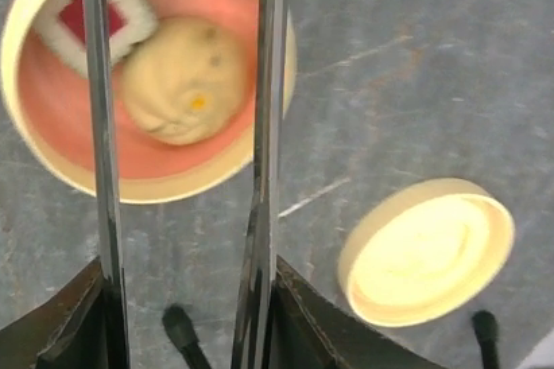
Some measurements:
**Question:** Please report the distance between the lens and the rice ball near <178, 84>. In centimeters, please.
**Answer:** 24.6 centimeters

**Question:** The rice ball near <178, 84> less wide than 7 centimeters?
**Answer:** yep

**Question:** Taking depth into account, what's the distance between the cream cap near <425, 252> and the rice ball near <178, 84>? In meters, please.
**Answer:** 0.237 meters

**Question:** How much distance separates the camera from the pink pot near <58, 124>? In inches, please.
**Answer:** 10.1 inches

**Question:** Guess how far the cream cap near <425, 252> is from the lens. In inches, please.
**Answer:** 15.6 inches

